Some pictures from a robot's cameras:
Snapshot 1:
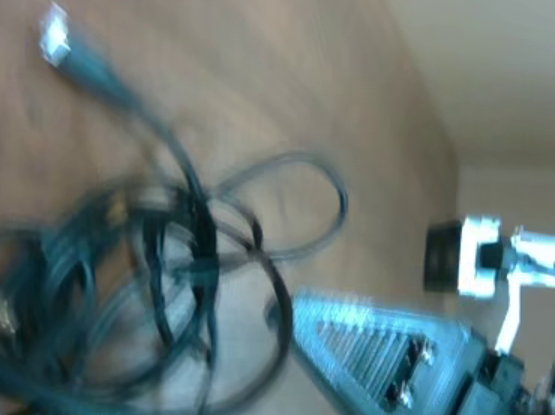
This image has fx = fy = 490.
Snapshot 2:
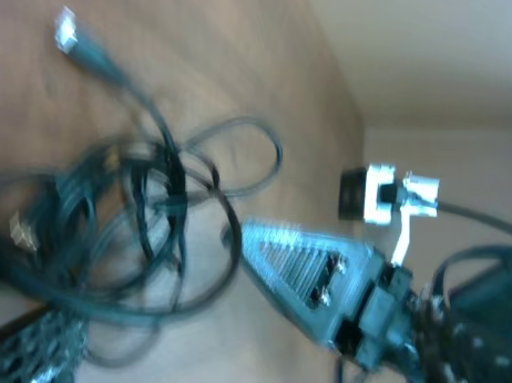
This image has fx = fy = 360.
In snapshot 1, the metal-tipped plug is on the left.
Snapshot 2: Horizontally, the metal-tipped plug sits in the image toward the left.
